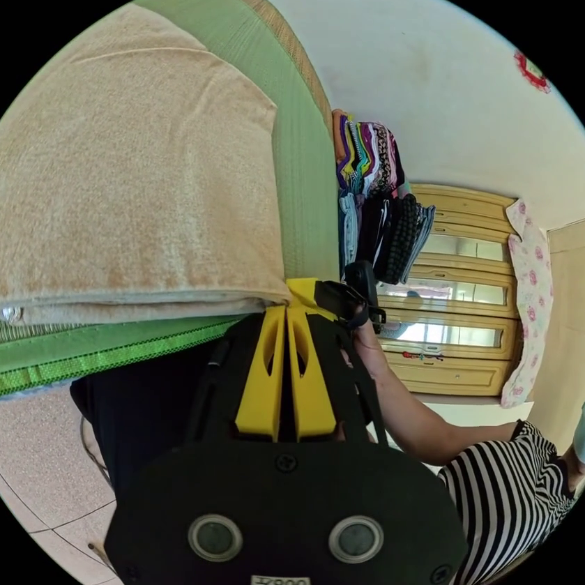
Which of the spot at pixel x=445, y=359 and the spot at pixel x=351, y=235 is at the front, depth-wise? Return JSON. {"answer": "spot at pixel x=351, y=235"}
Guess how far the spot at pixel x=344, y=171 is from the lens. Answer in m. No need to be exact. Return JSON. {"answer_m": 0.9}
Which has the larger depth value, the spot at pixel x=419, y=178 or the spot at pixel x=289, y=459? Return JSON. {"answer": "spot at pixel x=419, y=178"}
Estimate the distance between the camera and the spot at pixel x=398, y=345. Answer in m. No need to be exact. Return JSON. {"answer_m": 1.8}
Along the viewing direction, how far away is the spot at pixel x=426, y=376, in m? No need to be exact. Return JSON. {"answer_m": 1.7}
